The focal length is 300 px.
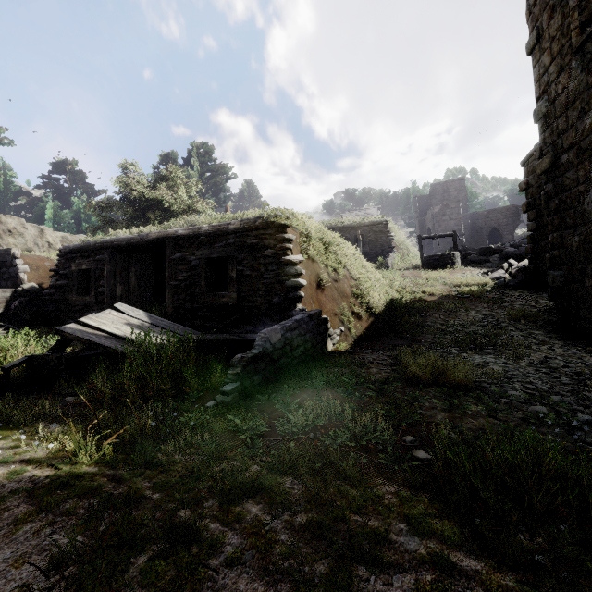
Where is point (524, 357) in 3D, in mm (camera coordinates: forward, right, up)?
(5336, 4110, -1109)

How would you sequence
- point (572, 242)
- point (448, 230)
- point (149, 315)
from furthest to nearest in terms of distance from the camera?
point (448, 230) → point (572, 242) → point (149, 315)

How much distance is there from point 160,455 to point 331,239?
657cm

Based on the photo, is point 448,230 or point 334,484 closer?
point 334,484

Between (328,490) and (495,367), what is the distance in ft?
14.1

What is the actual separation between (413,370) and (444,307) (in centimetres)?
624

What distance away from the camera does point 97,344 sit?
15.9 feet

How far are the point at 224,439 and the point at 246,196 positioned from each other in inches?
2409

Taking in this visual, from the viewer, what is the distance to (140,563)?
1.46 metres

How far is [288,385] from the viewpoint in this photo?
4.20 meters

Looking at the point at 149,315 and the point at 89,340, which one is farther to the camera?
the point at 149,315

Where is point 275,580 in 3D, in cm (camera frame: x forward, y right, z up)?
(143, -10, -137)

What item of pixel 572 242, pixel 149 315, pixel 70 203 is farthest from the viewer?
pixel 70 203

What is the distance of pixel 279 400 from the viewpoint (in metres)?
3.65

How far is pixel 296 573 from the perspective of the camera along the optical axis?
1.43 m

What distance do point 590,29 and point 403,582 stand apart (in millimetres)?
8679

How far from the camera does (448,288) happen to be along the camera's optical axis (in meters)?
12.0

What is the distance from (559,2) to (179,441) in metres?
10.5

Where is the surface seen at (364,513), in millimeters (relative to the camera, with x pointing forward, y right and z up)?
(1866, 434, -1373)

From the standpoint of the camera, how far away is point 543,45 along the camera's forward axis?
22.7 ft

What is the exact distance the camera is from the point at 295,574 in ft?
4.77

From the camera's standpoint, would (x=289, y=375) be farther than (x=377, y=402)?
Yes

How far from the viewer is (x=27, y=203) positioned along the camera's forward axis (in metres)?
33.5
